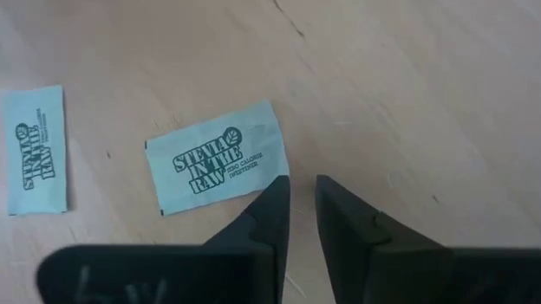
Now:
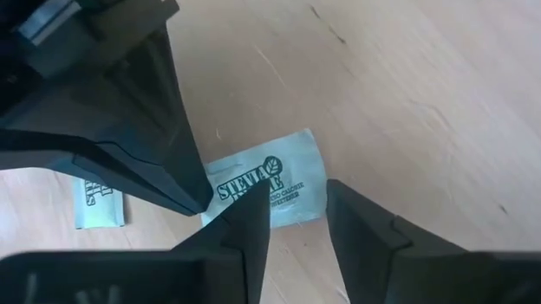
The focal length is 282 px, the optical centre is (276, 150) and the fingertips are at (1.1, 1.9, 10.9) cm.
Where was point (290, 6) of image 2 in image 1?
out of view
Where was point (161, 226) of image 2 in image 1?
[109, 212]
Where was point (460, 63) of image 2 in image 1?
[403, 63]
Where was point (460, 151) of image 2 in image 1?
[402, 143]
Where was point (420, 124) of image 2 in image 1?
[367, 115]
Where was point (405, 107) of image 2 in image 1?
[354, 98]
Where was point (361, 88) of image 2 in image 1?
[316, 78]
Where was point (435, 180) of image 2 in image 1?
[379, 169]
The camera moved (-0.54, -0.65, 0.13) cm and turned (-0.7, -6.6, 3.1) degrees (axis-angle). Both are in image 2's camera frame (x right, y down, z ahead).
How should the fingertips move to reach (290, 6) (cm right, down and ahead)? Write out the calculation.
Match in image 1: out of view, so can't triangulate
Estimated depth ≈ 11.0 cm
Right of the camera = (x - centre x) * depth / focal length = (290 - 276) * 11.0 / 282 = 0.5 cm
Down from the camera = (y - centre y) * depth / focal length = (6 - 150) * 11.0 / 282 = -5.6 cm
From the fingertips = (right, down, depth) - fingertips = (0.5, -5.6, 11.0) - (1.1, 1.9, 10.9) = (-0.6, -7.5, 0.1) cm
Is that point where the fingertips would close? no
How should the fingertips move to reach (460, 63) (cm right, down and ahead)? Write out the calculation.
Match in image 1: (403, 63)
Lens distortion: small
Without the rotation = (403, 63) rotated by (0.7, 6.6, -3.1) degrees = (440, 46)
Disparity in x = 440 - 460 = -20 px
Pixels from centre = 440 - 276 = 164 px
Depth = (focal length * move right - pixels from centre * move ahead) / disparity = (282 * (-0.54) - 164 * 0.13) / (-20) = (-152.28 - 21.32) / (-20) = -173.6 / (-20) = 8.7 cm
Right of the camera = (x - centre x) * depth / focal length = (460 - 276) * 8.7 / 282 = 5.7 cm
Down from the camera = (y - centre y) * depth / focal length = (63 - 150) * 8.7 / 282 = -2.7 cm
From the fingertips = (right, down, depth) - fingertips = (5.7, -2.7, 8.7) - (1.1, 1.9, 10.9) = (4.6, -4.6, -2.2) cm
Is that point where the fingertips would close? no
